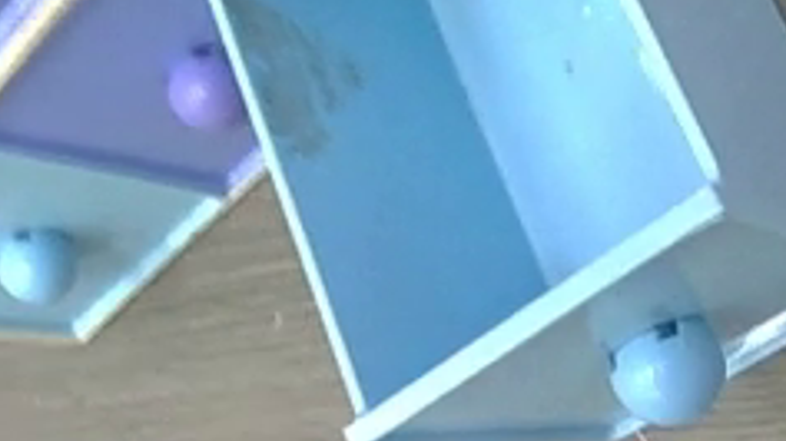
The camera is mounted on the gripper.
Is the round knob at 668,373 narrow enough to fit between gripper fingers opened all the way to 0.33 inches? Nope
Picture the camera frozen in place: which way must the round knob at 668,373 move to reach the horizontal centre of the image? Left
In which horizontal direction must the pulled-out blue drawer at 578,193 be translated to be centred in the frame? Left
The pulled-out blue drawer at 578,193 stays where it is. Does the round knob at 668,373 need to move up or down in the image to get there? Up
